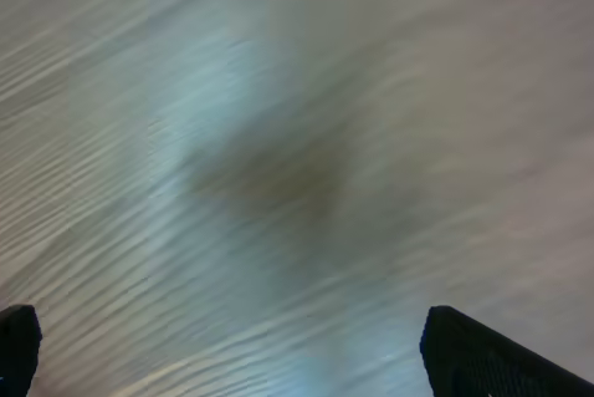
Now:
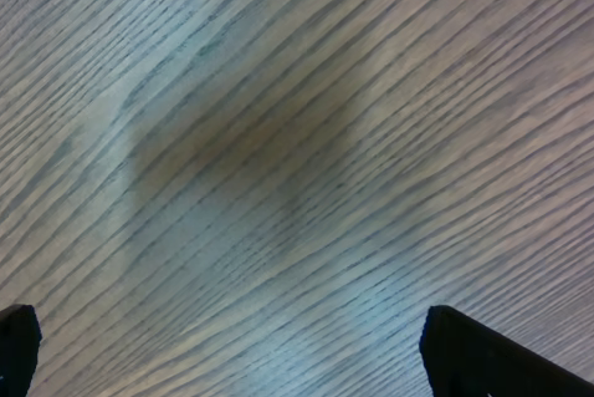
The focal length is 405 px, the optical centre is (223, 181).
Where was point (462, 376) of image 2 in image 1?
on the gripper
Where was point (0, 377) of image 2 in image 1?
on the gripper
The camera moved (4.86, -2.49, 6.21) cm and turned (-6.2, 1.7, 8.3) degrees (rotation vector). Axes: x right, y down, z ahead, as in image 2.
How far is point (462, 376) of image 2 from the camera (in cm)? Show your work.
In image 1: it moves with the camera, so can't triangulate
Depth ≈ 7.9 cm
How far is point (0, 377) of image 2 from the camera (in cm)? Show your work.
In image 1: it moves with the camera, so can't triangulate
Depth ≈ 8.2 cm
